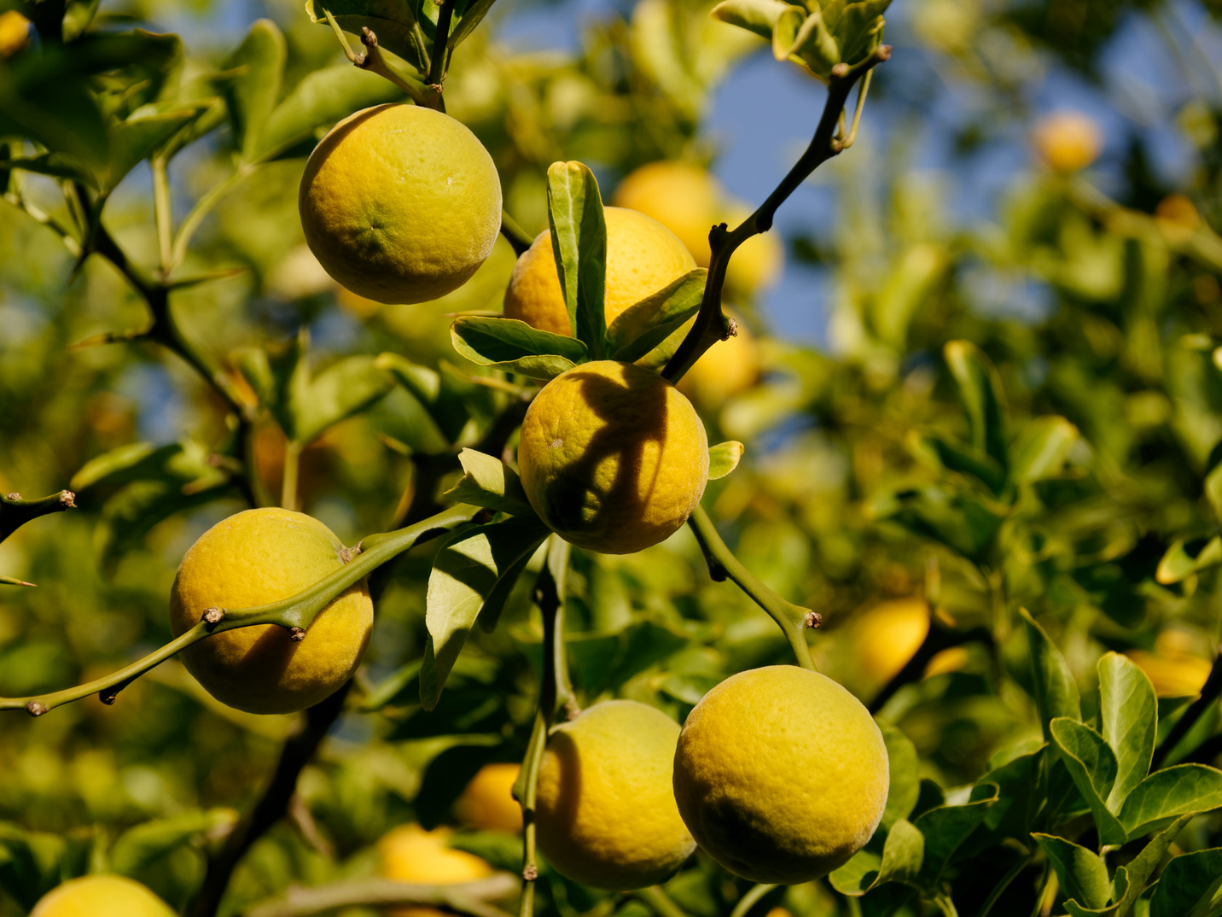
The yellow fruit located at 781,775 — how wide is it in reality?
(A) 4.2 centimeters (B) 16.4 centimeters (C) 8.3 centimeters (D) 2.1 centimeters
A
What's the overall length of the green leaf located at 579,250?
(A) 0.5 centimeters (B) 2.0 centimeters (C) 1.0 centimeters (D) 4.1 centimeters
D
